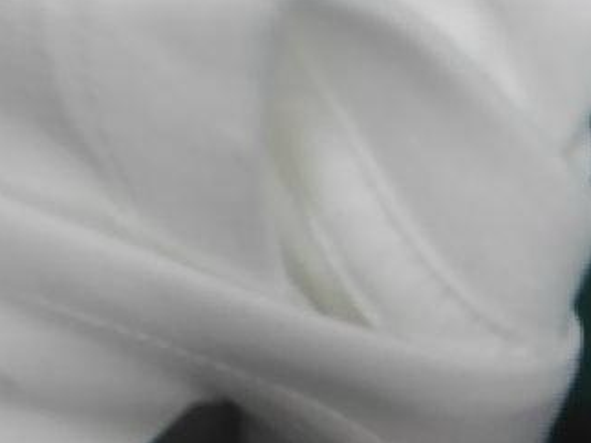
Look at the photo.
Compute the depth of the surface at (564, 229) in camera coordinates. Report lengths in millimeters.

107 mm.

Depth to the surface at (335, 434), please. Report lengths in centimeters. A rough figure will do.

12 cm.

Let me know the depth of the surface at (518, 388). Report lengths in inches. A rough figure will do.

4 in.

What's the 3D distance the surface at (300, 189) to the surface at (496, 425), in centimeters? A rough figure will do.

4 cm.

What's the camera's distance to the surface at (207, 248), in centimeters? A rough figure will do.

12 cm.

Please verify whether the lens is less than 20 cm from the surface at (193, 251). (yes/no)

Yes.

